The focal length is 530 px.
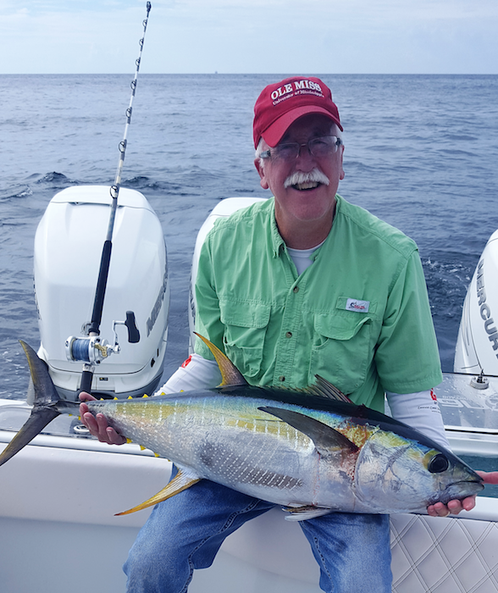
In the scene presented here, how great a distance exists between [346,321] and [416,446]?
0.48m

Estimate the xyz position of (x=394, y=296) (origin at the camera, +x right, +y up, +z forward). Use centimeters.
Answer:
(46, 0, 168)

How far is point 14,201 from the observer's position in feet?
33.5

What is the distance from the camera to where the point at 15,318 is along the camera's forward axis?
542 cm

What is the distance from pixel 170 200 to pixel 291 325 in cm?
983

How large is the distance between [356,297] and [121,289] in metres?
1.71

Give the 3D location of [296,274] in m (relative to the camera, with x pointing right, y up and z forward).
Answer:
(0.16, 0.08, 1.81)

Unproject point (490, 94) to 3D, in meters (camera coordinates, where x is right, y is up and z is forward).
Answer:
(23.27, 19.44, 50.97)

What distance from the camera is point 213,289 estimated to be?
6.40 ft

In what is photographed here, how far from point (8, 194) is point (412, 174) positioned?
10479 mm

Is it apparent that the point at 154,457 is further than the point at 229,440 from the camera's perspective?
Yes

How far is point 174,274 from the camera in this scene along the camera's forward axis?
6992mm

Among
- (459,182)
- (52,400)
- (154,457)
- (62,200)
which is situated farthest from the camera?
(459,182)

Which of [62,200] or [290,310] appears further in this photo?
[62,200]

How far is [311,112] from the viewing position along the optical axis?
1.69 m

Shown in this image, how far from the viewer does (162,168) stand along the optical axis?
50.6ft

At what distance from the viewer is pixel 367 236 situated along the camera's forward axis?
1767mm

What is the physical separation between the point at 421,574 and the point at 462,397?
3.39ft

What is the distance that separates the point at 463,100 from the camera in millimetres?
43531

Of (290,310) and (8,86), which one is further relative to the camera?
(8,86)

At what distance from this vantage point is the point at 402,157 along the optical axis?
682 inches

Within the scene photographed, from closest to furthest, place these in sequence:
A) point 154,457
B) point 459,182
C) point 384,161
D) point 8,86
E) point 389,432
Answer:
point 389,432 < point 154,457 < point 459,182 < point 384,161 < point 8,86

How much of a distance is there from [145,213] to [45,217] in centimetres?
66
